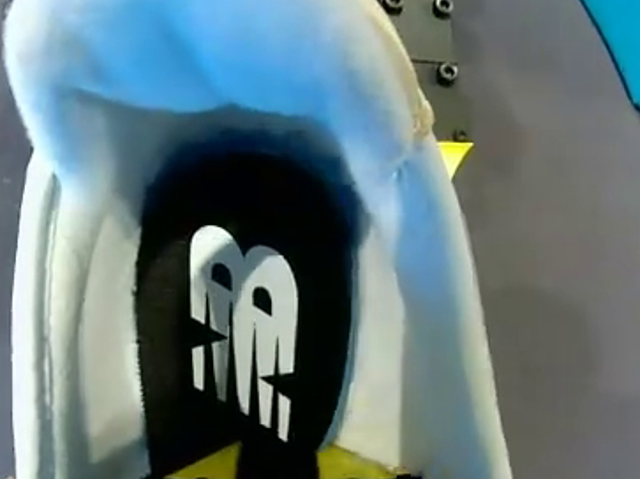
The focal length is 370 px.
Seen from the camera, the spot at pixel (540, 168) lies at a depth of 5.9 in.
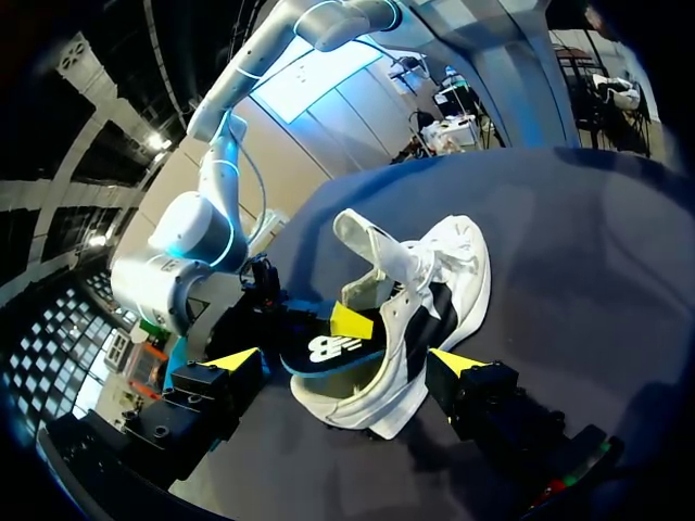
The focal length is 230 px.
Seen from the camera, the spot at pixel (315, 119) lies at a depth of 77.0 in.
